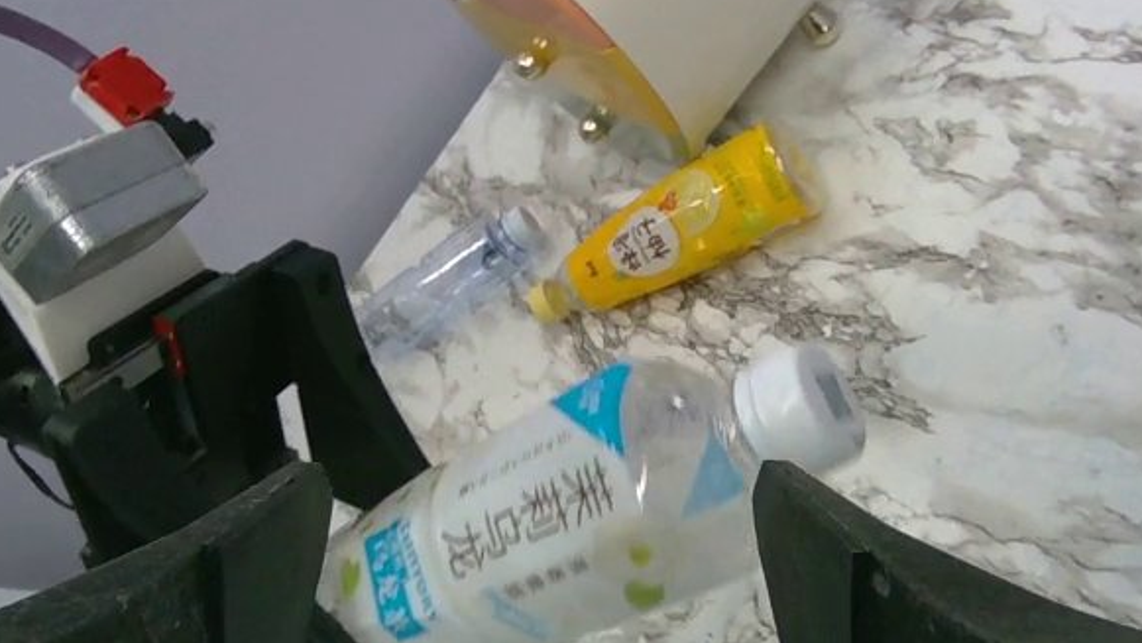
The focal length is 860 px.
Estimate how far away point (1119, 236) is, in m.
0.451
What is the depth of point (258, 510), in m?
0.117
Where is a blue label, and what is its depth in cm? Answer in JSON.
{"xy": [590, 402], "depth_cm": 20.8}
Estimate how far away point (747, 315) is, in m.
0.564
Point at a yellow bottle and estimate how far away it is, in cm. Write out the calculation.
Pixel: (740, 195)
Opposite edges: (647, 194), (690, 276)
Span in pixels = √((690 − 647)² + (276 − 194)²) = 93 px
Physical span ≈ 6.1 cm
Depth = focal length × physical span / span in pixels = 860 × 6.1 / 93 = 56.4 cm
